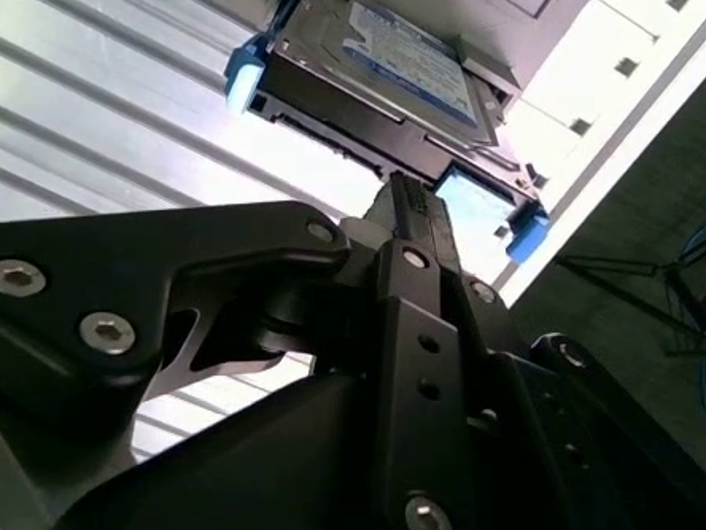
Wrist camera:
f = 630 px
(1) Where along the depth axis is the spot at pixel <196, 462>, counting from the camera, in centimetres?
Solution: 6.8 centimetres.
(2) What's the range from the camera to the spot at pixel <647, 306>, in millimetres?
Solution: 1124 millimetres.
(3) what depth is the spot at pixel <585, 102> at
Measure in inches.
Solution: 13.7 inches.
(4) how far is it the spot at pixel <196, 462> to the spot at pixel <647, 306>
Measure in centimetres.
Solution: 119.2 centimetres.
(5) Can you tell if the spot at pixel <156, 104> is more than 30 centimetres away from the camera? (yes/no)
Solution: Yes.
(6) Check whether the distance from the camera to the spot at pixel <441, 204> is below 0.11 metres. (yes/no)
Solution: No.
